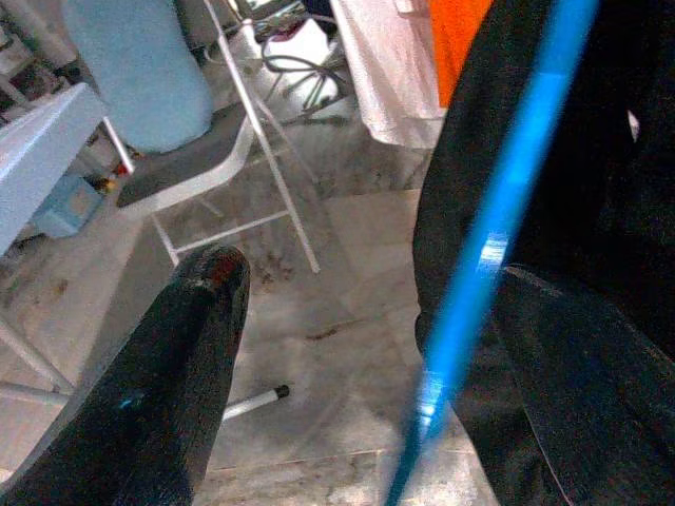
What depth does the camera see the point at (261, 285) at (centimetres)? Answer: 122.0
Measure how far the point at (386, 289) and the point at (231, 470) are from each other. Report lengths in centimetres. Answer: 52.3
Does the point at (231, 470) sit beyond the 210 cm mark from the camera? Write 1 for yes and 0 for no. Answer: 0
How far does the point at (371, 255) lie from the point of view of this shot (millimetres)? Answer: 1123
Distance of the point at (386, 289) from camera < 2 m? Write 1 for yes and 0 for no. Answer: 1
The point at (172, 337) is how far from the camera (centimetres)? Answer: 6.3
